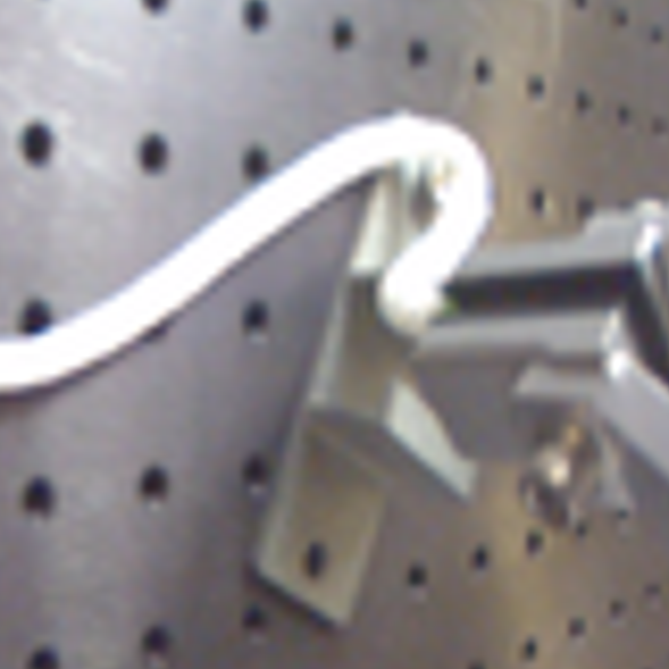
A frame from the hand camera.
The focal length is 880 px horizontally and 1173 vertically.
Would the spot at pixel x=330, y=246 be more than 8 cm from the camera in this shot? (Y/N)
Y
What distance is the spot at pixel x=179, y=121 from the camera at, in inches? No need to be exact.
The depth is 7 in.
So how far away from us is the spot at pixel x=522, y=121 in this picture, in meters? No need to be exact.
Maybe 0.25 m.
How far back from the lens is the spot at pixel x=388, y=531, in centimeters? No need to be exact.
The depth is 22 cm.
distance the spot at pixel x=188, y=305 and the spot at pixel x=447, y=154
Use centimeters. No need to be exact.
7 cm
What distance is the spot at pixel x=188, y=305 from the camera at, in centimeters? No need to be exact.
I'd say 18 cm.
